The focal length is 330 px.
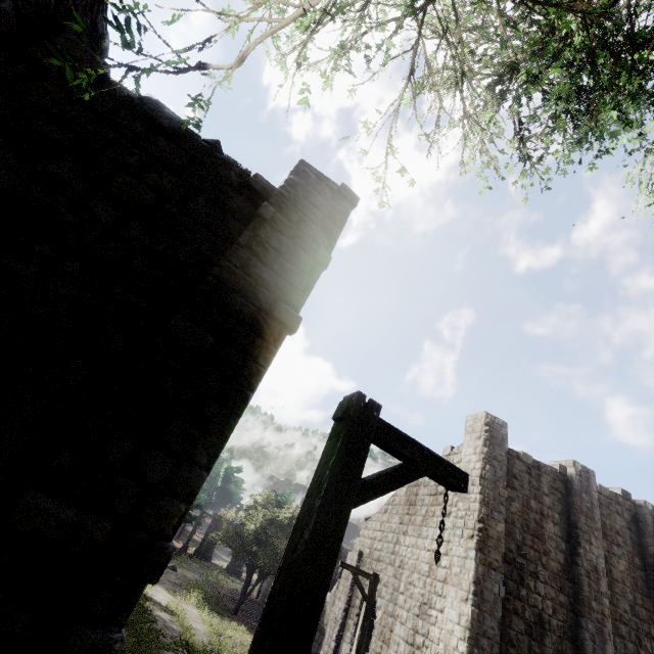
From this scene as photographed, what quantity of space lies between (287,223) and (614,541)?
20100 millimetres

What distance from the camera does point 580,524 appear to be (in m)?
14.1

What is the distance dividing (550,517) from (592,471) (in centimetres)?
353

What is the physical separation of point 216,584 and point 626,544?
31.3 meters

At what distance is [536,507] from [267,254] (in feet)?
53.7

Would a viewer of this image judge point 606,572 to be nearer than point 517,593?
No

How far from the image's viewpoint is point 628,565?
14430 mm

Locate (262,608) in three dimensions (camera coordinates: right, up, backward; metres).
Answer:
(-5.77, -25.05, -29.09)

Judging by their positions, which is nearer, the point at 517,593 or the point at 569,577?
the point at 517,593

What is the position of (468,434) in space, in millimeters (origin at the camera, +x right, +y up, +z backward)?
(6685, -5092, -15445)

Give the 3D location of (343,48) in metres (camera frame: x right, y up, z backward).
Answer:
(0.10, 1.69, -1.99)

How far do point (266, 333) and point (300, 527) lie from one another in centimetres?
245

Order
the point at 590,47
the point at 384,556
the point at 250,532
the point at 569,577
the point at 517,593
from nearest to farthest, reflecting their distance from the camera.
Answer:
the point at 590,47 → the point at 517,593 → the point at 569,577 → the point at 384,556 → the point at 250,532

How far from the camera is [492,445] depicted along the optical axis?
14445mm

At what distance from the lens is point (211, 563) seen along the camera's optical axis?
40.7 m

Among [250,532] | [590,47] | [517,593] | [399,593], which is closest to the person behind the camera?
[590,47]

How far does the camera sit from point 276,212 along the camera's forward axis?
5.15 m

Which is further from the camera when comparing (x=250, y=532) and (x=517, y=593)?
(x=250, y=532)

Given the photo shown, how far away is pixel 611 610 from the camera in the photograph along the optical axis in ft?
43.4

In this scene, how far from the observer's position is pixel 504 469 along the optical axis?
555 inches

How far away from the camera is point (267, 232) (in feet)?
16.1

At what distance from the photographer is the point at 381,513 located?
19688 mm

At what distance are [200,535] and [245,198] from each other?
2848 inches
